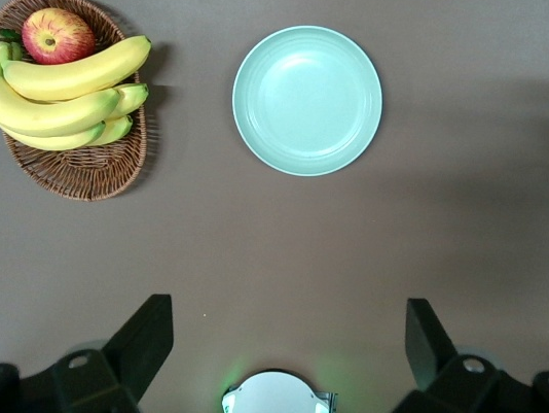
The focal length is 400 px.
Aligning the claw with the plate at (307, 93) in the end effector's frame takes 0.0 centimetres to the right and 13.3 centimetres up.
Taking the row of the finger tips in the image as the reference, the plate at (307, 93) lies above it.
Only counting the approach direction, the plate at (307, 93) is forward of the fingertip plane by 39.4 centimetres.
